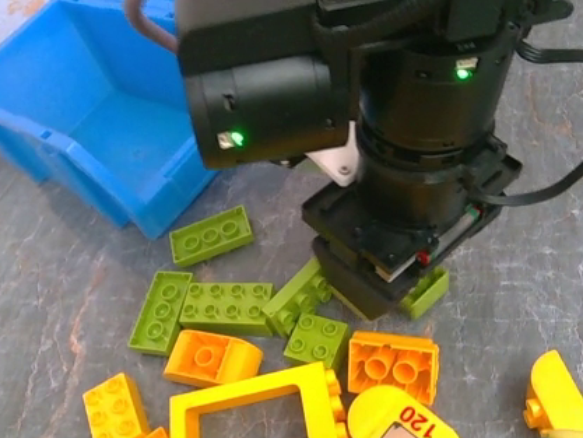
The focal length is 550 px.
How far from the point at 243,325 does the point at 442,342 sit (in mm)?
126

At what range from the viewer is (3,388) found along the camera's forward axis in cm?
39.9

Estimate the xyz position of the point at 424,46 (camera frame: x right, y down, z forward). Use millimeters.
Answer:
(46, -59, 198)

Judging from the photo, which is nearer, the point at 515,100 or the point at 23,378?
the point at 23,378

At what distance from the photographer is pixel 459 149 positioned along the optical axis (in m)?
0.233

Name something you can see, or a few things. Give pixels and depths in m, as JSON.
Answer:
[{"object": "bright blue plastic bin", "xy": [77, 125], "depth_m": 0.582}]

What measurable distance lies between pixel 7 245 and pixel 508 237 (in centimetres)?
42.9

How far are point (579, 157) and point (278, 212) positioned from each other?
0.217 metres

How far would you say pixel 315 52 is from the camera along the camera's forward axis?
19.7cm

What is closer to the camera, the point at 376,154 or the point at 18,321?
the point at 376,154

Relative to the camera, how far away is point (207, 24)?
0.600 ft

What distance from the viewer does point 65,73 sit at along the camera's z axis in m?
0.556

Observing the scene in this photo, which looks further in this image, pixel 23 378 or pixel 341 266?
pixel 23 378

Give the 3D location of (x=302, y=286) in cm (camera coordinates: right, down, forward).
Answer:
(0.7, 4.3, 35.2)

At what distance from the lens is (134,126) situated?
0.554 meters

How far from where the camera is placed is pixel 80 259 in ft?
1.516

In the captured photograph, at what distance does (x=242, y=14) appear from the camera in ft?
0.602

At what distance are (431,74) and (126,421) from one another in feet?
0.880
